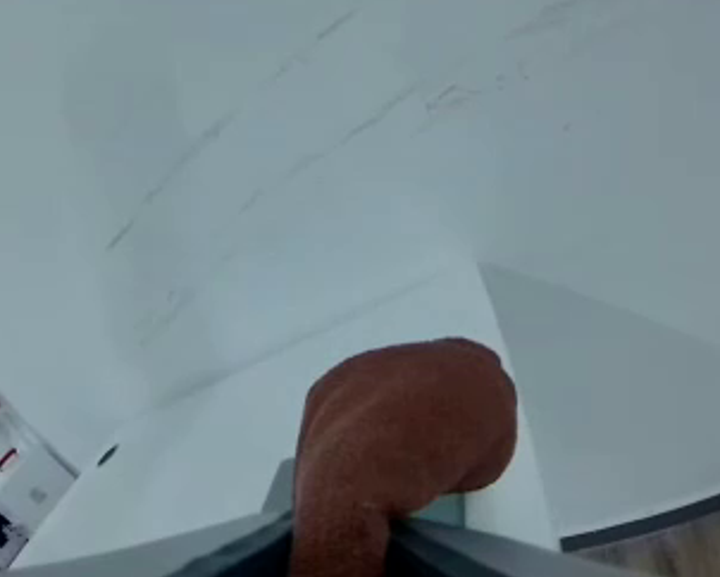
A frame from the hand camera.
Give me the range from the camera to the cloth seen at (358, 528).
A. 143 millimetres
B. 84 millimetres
B

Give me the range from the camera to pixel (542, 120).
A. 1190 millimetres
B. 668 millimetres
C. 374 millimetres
C

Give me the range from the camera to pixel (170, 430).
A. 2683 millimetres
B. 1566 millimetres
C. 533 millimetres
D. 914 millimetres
C

